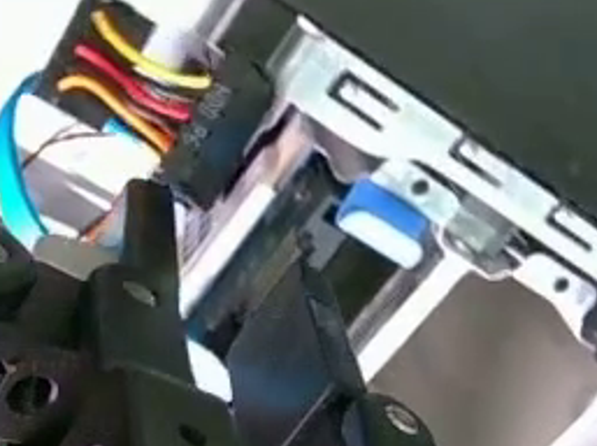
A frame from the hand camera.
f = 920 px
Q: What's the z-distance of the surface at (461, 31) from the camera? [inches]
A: The depth is 6.0in.
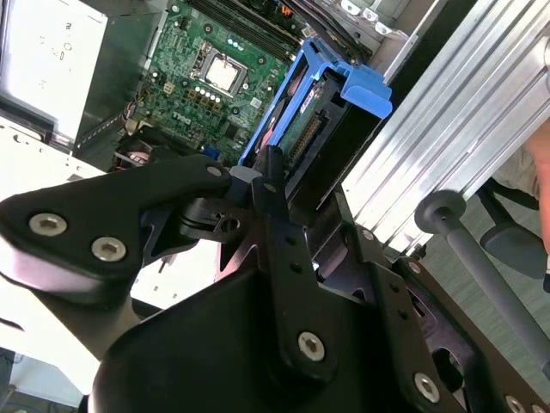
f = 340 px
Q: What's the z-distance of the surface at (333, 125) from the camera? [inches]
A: The depth is 5.3in.
